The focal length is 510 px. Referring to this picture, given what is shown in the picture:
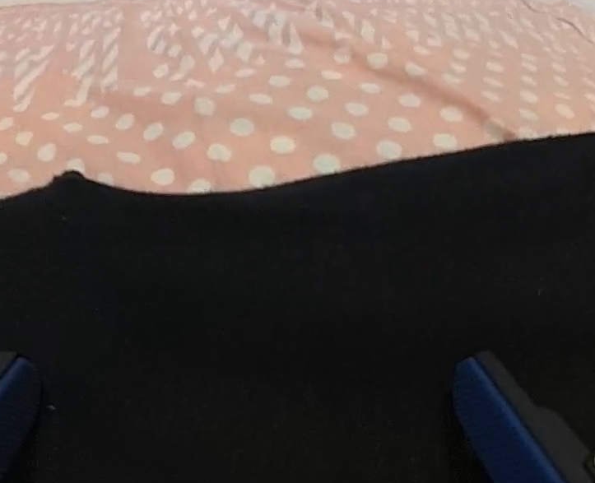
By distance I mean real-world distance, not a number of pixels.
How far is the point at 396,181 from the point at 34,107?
175 mm

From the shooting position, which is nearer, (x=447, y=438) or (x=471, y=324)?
(x=447, y=438)

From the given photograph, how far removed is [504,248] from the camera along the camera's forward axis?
0.153m

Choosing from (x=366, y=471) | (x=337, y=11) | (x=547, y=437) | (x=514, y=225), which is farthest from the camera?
(x=337, y=11)

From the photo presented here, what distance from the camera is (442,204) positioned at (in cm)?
16.2

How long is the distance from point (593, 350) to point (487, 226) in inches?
2.11

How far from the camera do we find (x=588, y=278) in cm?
14.7

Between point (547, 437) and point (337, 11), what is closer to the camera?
point (547, 437)

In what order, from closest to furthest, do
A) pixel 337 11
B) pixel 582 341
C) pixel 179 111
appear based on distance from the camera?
pixel 582 341 → pixel 179 111 → pixel 337 11

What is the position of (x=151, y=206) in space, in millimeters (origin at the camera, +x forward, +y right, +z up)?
(155, -46, 11)

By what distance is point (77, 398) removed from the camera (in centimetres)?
11.2

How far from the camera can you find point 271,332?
5.07 inches

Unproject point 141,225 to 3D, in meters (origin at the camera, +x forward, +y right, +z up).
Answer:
(0.149, -0.048, 0.005)

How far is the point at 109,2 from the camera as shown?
0.310 m

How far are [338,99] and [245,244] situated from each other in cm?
11.1

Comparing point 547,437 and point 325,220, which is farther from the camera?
point 325,220

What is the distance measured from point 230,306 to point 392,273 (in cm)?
4.7

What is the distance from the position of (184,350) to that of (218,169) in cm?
8.6

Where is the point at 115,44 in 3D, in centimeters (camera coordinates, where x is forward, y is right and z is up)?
(26.4, -10.4, 11.4)

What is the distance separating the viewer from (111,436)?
107 millimetres

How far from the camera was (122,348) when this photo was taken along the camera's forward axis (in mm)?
122

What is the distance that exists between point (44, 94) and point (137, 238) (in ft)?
0.447

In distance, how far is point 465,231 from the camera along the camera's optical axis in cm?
15.6
